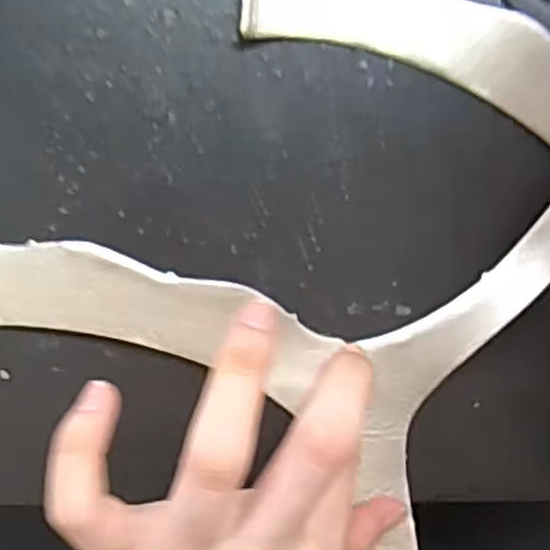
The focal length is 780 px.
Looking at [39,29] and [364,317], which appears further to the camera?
[364,317]

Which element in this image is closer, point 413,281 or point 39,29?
point 39,29

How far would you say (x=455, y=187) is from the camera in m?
0.282

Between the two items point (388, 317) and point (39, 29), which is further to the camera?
point (388, 317)

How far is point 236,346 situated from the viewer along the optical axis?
21.0cm

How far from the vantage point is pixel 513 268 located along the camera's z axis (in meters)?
0.283

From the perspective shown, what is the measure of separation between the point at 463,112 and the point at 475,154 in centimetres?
1.6

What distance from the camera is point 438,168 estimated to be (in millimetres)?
281

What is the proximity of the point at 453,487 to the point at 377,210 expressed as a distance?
107 millimetres

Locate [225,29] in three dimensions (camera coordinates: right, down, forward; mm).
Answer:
(-17, -83, 267)

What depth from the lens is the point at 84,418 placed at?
0.212 meters

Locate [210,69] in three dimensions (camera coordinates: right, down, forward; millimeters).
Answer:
(-22, -70, 267)

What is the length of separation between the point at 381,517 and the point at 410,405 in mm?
45

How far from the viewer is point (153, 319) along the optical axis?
0.858 feet

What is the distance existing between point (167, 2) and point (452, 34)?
9.9cm

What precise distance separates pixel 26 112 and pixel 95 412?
107mm

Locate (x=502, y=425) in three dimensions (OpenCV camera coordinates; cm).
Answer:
(8.4, 5.6, 29.3)

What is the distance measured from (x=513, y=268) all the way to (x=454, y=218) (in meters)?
0.028

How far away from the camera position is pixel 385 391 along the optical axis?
28.5cm

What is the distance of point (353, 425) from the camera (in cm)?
21.2

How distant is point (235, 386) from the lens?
20.8 cm
